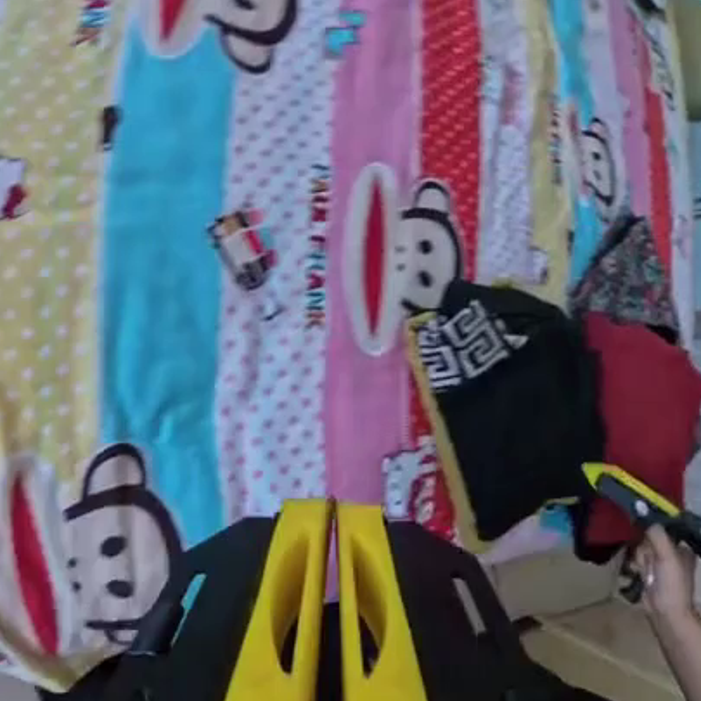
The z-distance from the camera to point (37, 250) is 32.7 centimetres.
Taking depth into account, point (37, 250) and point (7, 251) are 2.2 centimetres apart.
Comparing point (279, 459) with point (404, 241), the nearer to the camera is point (279, 459).
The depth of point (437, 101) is 55.1 centimetres.
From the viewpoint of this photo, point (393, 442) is 51.0 centimetres away.
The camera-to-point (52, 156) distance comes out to 33.2 centimetres.
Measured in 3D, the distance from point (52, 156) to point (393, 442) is 41.2 centimetres.
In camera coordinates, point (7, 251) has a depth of 31.3 centimetres.
